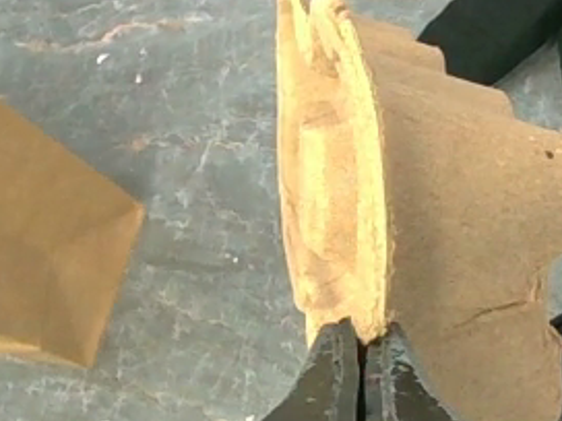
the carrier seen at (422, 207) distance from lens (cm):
14.2
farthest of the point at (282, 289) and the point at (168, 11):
point at (168, 11)
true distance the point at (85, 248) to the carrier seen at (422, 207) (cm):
46.8
